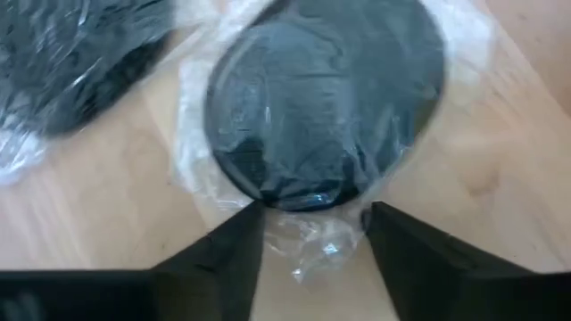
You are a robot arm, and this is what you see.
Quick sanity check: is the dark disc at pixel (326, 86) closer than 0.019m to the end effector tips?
No
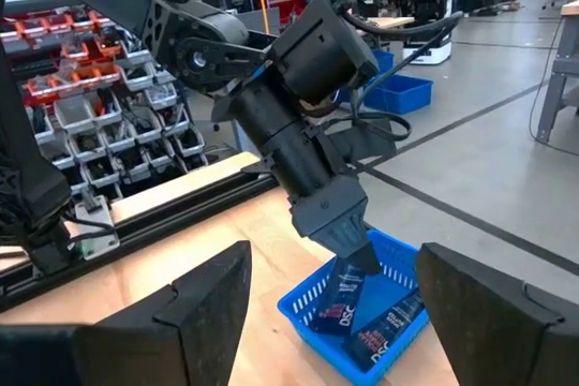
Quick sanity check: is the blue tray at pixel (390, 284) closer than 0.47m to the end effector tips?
Yes
